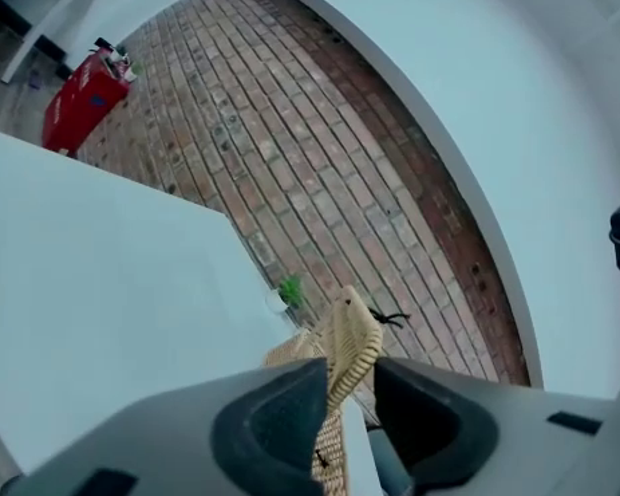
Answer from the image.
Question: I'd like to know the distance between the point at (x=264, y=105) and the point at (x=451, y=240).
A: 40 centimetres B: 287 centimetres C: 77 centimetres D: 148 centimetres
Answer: C

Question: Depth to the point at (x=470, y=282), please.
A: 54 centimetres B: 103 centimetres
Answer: A

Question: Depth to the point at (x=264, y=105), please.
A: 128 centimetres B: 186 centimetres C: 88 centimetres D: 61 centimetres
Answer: D

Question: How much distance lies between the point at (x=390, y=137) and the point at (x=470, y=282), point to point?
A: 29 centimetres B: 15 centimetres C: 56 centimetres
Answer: C

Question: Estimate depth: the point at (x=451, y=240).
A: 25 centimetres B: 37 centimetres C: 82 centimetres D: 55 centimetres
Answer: D

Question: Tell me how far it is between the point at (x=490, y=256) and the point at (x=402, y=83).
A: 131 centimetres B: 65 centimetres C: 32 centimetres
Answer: B

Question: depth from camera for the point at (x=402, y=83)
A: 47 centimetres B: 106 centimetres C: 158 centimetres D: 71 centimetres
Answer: A

